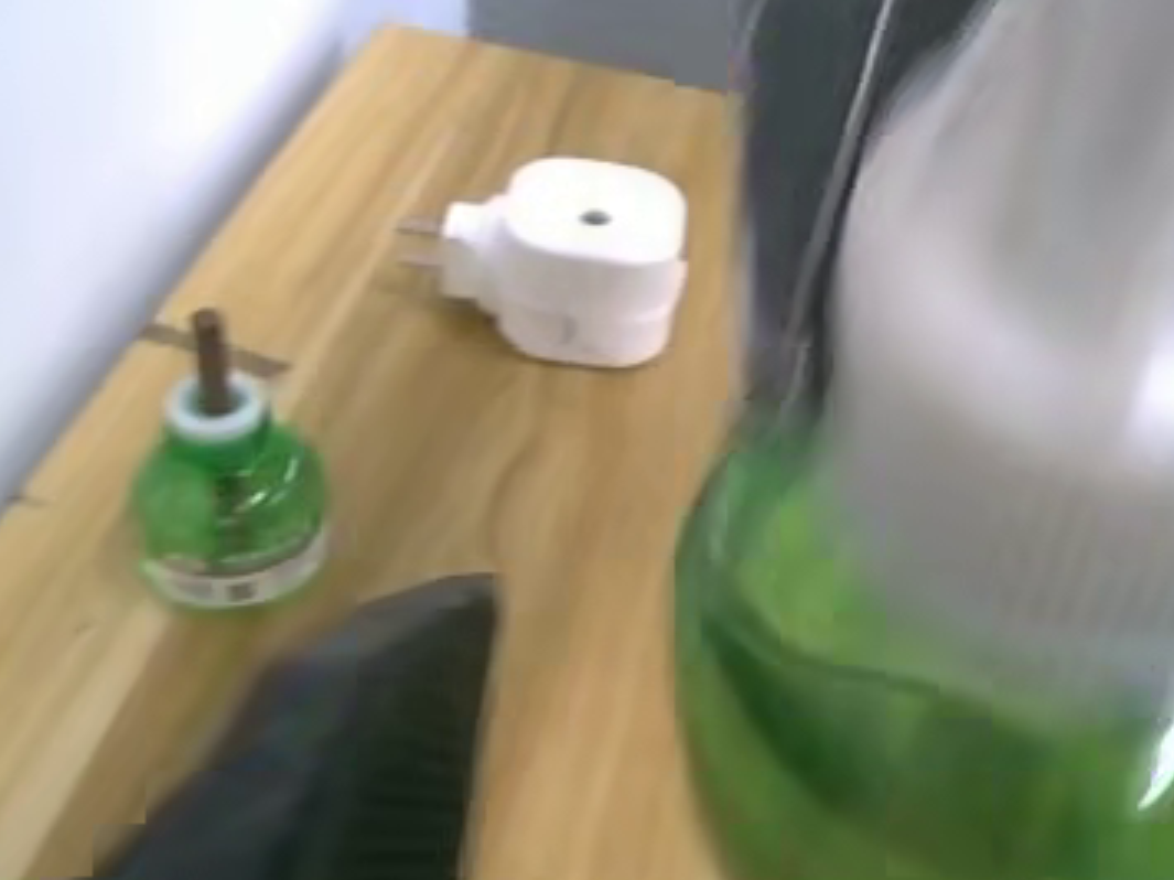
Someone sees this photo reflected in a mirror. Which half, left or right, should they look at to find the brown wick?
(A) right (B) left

(A) right

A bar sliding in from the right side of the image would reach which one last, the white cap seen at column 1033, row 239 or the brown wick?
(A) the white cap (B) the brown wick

(B) the brown wick

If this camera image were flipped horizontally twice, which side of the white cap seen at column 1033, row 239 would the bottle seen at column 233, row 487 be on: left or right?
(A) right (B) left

(B) left

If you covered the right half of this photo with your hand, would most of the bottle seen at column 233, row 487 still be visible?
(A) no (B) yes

(B) yes

